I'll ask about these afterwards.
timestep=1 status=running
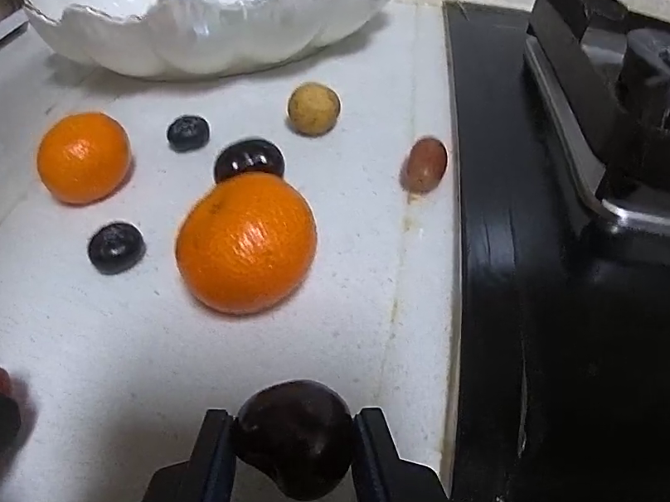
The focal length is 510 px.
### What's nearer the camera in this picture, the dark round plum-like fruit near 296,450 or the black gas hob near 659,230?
the dark round plum-like fruit

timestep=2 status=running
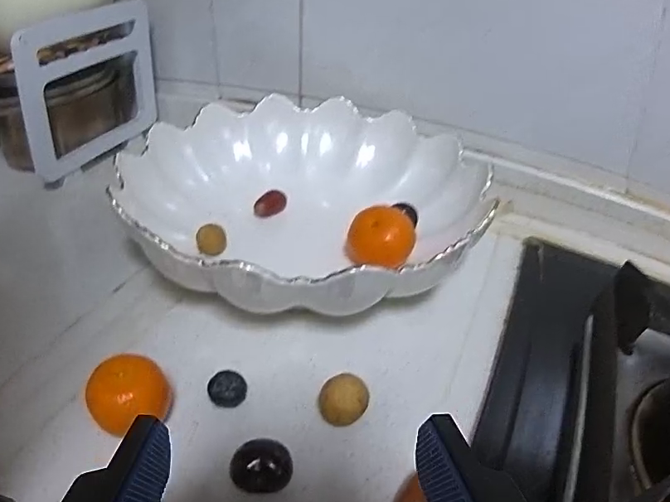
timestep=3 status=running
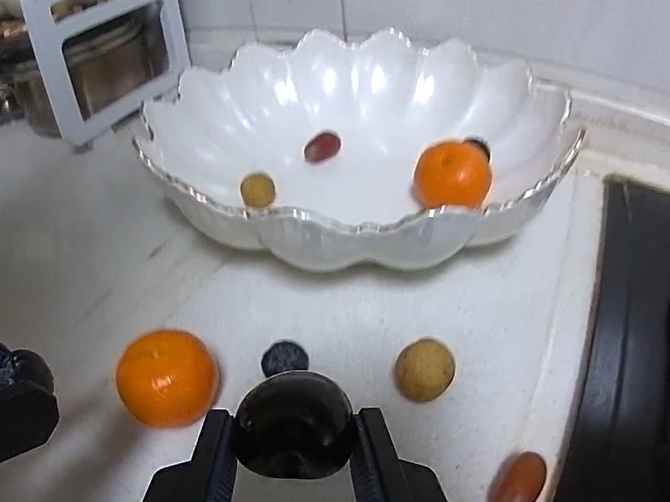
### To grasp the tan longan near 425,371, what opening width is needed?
about 2.8 cm

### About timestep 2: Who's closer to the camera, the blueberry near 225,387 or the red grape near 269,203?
the blueberry

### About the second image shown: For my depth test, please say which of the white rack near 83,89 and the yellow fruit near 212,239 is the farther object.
the white rack

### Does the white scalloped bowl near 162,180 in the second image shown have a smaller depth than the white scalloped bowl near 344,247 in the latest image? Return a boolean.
false

